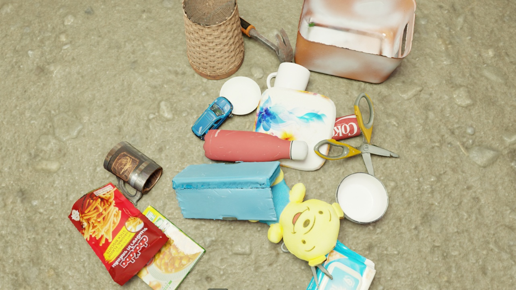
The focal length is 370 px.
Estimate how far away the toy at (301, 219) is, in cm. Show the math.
Edges: (273, 196), (338, 233)
True size across the view ~ 16.3 cm
Size in pixels = sqrt((338 - 273)**2 + (233 - 196)**2) = 75 px
Distance from the camera = focal length * true size / size in pixels = 370 * 16.3 / 75 = 80.4 cm
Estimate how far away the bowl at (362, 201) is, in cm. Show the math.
Edges: (335, 198), (388, 198)
True size across the view ~ 12.0 cm
Size in pixels = 388 - 335 = 53 px
Distance from the camera = focal length * true size / size in pixels = 370 * 12.0 / 53 = 83.8 cm
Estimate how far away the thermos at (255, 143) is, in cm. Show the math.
Edges: (203, 144), (307, 149)
True size across the view ~ 24.0 cm
Size in pixels = sqrt((307 - 203)**2 + (149 - 144)**2) = 104 px
Distance from the camera = focal length * true size / size in pixels = 370 * 24.0 / 104 = 85.4 cm
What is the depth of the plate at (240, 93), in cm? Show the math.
Edges: (219, 95), (261, 95)
True size across the view ~ 10.6 cm
Size in pixels = 261 - 219 = 42 px
Distance from the camera = focal length * true size / size in pixels = 370 * 10.6 / 42 = 93.4 cm
